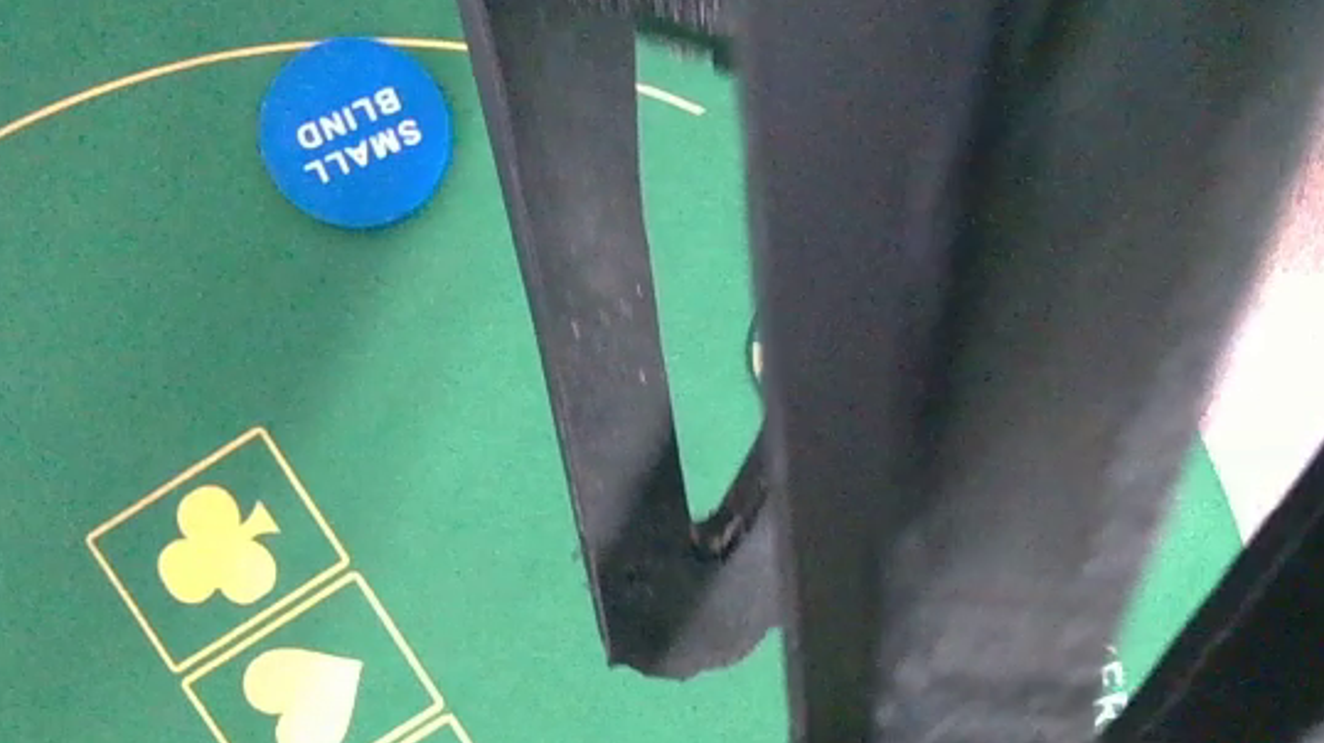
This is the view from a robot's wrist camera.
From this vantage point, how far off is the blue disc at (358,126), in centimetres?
25 cm
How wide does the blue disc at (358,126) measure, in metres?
0.05 m
